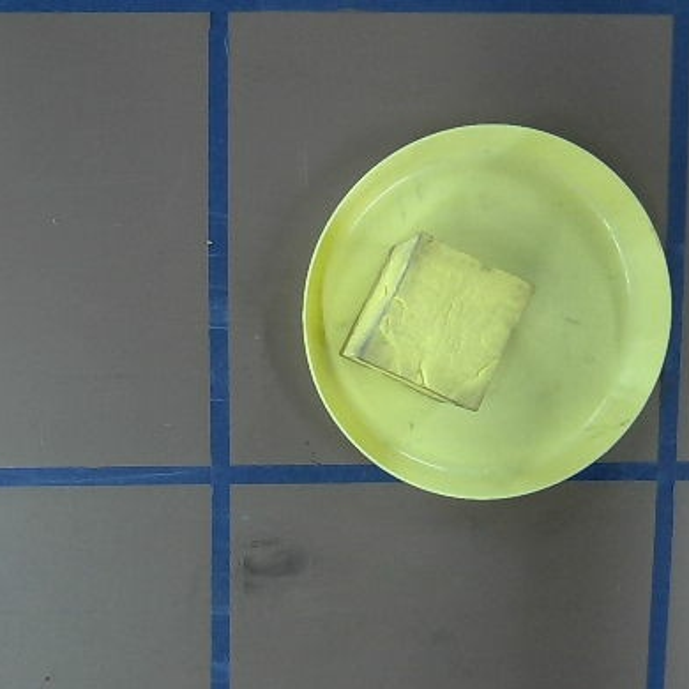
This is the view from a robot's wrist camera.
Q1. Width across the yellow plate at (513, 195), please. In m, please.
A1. 0.184 meters

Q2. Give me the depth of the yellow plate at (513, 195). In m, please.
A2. 0.416 meters

